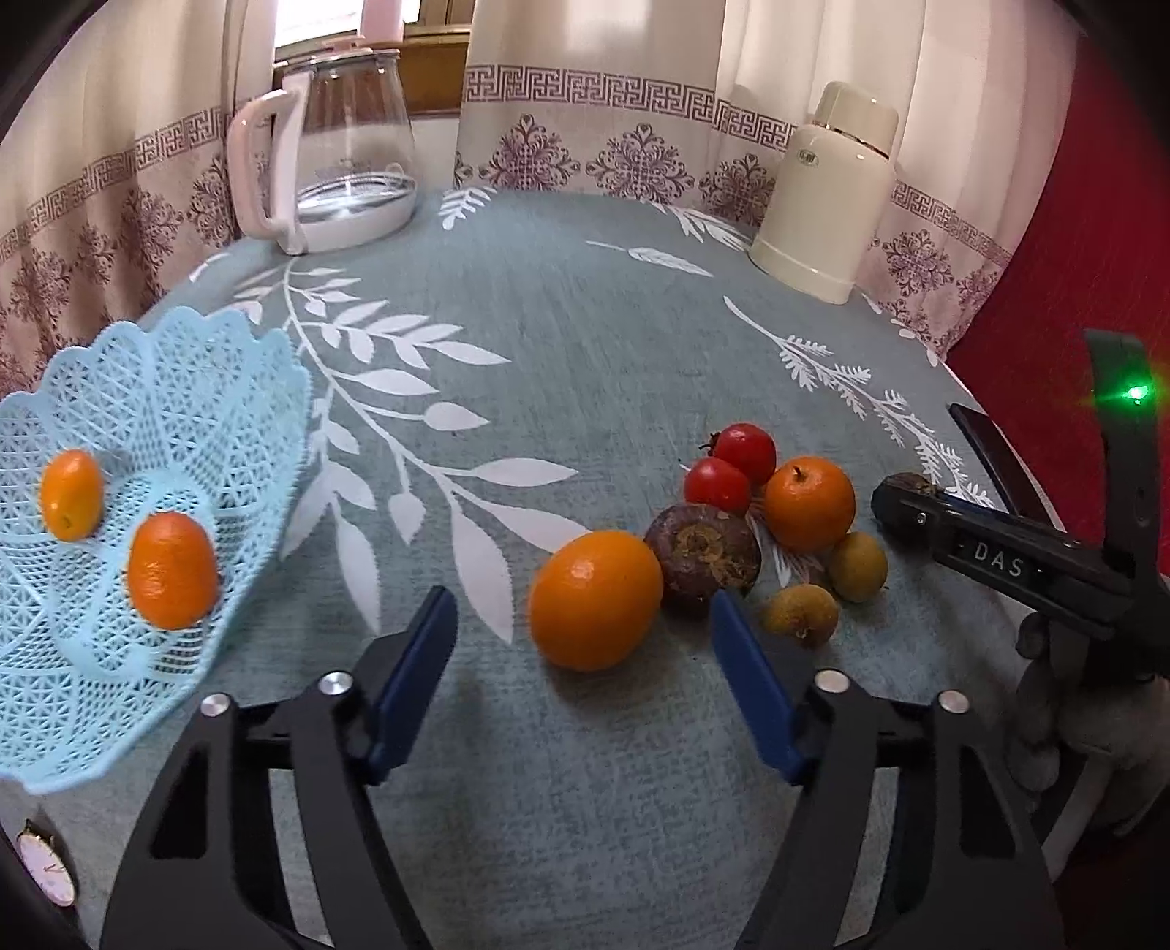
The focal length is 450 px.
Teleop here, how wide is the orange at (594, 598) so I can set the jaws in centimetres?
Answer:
Roughly 3.6 centimetres.
